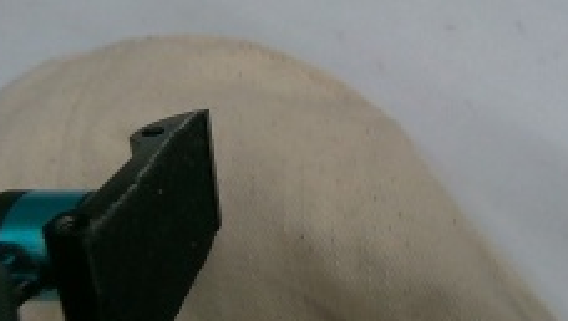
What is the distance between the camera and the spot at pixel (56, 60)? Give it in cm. 19.2 centimetres.
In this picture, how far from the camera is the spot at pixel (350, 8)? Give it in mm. 187 millimetres.
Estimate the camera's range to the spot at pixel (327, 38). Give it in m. 0.183 metres.
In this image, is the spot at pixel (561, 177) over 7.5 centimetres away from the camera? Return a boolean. True
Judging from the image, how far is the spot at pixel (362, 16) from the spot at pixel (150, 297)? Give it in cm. 13.3 centimetres.
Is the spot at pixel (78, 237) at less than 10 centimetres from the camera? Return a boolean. True
